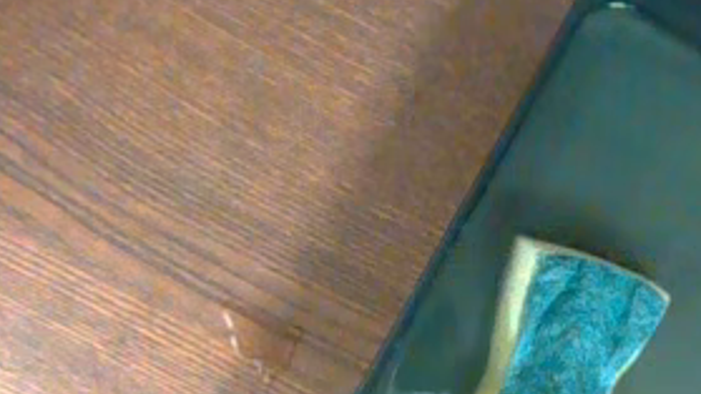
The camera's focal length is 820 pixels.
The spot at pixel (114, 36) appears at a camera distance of 314 millimetres.
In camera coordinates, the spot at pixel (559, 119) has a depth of 304 millimetres.
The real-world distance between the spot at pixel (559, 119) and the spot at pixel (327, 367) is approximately 127 millimetres.
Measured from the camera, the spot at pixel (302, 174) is 309 millimetres away.
